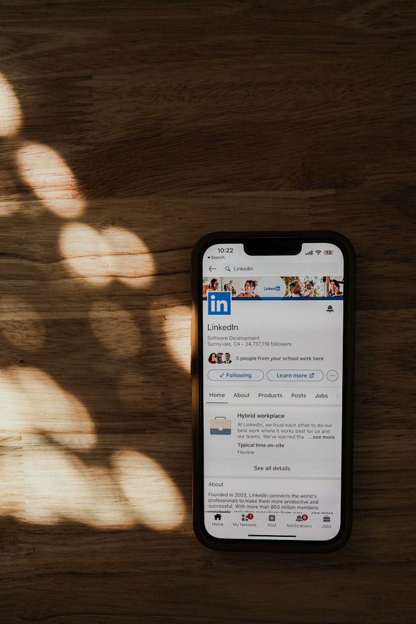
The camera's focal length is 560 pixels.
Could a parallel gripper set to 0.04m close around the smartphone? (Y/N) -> N.
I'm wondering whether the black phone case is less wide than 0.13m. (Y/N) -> Y.
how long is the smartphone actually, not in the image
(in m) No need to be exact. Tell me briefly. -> 0.15m, roughly.
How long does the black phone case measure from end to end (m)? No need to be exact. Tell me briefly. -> Maybe 0.15m.
